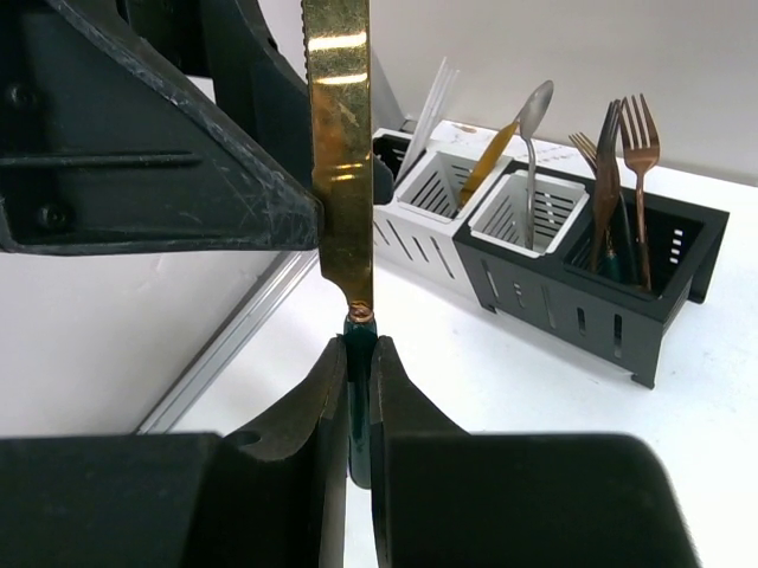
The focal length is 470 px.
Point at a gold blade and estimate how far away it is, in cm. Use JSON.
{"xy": [338, 52], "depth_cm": 10.0}
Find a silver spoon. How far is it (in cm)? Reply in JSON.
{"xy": [535, 107], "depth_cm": 39.9}
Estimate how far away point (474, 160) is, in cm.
47.7
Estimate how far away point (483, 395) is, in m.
0.474
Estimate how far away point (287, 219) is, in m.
0.119
